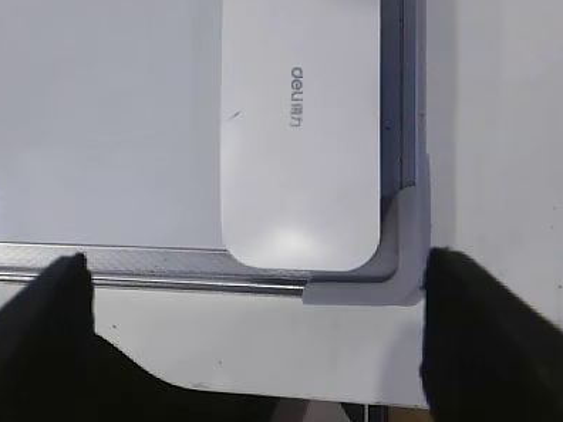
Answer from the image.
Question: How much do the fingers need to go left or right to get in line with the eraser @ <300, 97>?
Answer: 2.1 centimeters to the right.

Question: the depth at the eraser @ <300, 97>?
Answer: 26.8 centimeters.

